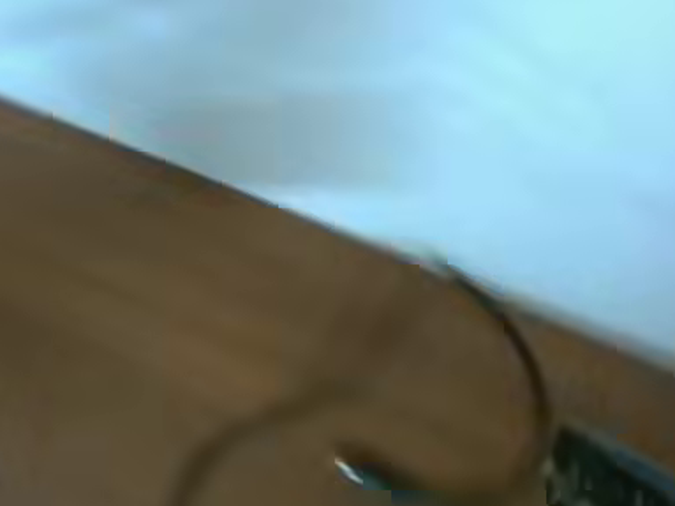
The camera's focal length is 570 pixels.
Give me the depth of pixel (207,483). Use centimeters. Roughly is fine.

34

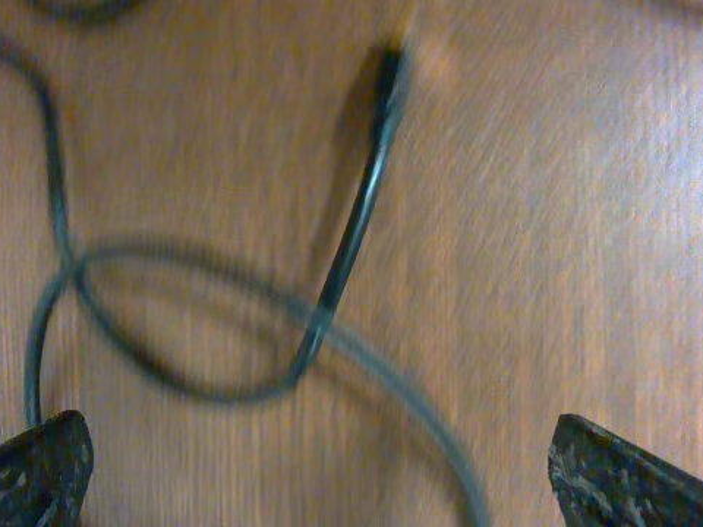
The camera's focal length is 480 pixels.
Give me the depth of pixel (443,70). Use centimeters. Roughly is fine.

15

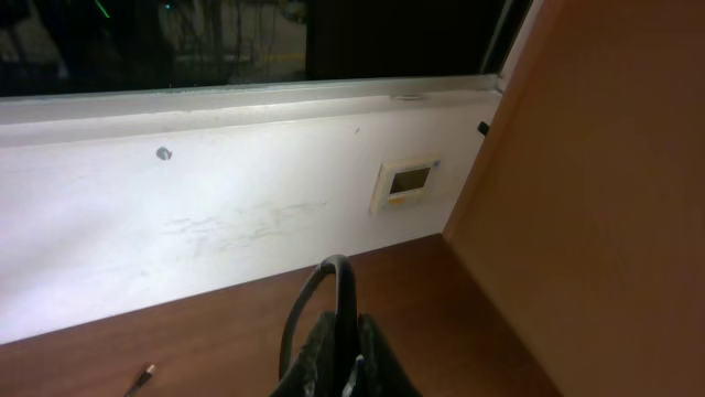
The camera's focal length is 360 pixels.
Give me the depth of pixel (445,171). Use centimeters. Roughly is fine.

73

